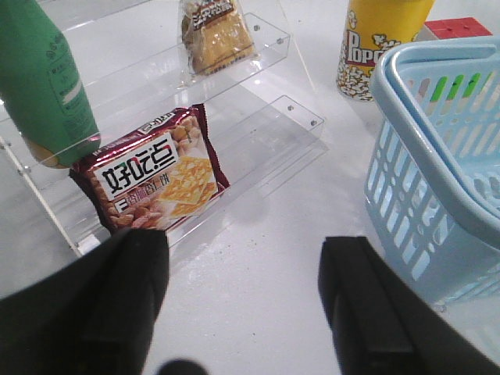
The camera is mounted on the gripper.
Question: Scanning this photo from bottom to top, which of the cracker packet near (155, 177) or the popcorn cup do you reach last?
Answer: the popcorn cup

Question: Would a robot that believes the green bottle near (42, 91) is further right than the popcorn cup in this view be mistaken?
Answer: yes

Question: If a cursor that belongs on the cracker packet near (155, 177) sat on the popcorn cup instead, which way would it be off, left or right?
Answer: right

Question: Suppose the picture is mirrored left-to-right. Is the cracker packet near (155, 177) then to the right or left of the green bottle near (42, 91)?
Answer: left

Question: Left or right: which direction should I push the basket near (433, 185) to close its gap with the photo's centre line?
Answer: left

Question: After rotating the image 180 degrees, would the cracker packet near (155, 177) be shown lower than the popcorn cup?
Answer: no

